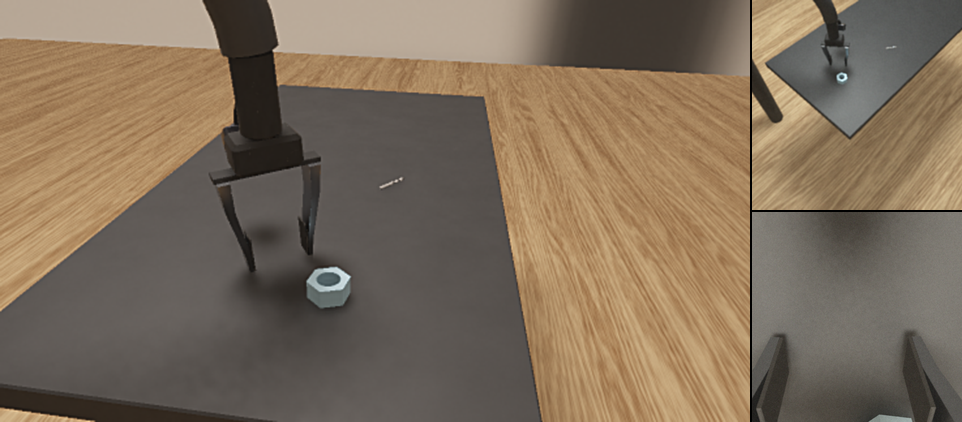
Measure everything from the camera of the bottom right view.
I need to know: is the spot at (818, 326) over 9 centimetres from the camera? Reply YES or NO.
YES
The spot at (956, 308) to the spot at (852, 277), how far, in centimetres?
Approx. 5.4 centimetres
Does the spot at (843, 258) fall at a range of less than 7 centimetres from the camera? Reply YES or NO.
NO
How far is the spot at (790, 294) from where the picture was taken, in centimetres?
Approx. 11.7 centimetres
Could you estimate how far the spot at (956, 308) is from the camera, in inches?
Approx. 5.1 inches
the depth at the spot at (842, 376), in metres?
Approx. 0.148 metres
